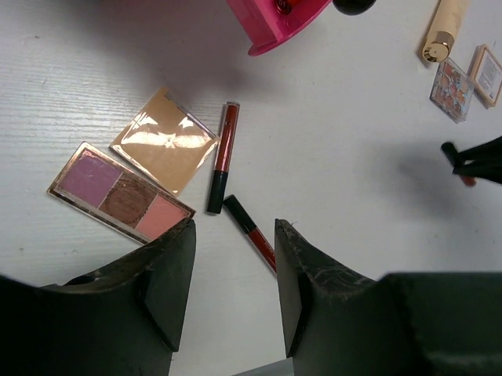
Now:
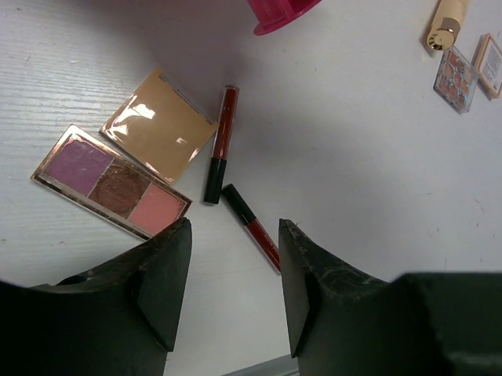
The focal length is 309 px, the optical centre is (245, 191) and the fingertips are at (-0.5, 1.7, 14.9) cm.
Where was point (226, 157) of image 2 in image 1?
[228, 169]
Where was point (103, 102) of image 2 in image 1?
[113, 119]
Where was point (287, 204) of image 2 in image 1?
[288, 213]
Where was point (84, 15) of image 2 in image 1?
[95, 40]
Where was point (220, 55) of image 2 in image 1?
[220, 73]
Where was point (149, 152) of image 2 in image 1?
[155, 166]
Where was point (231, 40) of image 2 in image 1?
[231, 58]
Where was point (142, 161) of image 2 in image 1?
[148, 175]
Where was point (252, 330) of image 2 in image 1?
[253, 334]
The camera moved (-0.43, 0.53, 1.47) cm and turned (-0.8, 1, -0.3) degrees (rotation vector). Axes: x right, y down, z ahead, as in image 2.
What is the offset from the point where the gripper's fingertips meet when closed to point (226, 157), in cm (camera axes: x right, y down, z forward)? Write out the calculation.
Match in image 1: (228, 169)
Lens distortion: small
With the camera's turn undone = (228, 169) rotated by (0.8, -1, 0.3) degrees = (223, 165)
Shift in y = 165 - 157 = 8 px, too small to triangulate
Depth: about 26.8 cm
Right of the camera = (x - centre x) * depth / focal length = (226 - 245) * 26.8 / 309 = -1.6 cm
Down from the camera = (y - centre y) * depth / focal length = (157 - 191) * 26.8 / 309 = -2.9 cm
Offset = (right, down, depth) - fingertips = (-1.6, -2.9, 26.8) - (-0.5, 1.7, 14.9) = (-1.1, -4.6, 11.9) cm
Between the fingers? no
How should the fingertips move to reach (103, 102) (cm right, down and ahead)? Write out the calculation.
Match in image 1: (113, 119)
Lens distortion: small, but there's too little parallax to triangulate reliably
Depth: about 22.9 cm
Right of the camera = (x - centre x) * depth / focal length = (103 - 245) * 22.9 / 309 = -10.5 cm
Down from the camera = (y - centre y) * depth / focal length = (102 - 191) * 22.9 / 309 = -6.6 cm
Offset = (right, down, depth) - fingertips = (-10.5, -6.6, 22.9) - (-0.5, 1.7, 14.9) = (-10.0, -8.3, 8.0) cm
Between the fingers? no
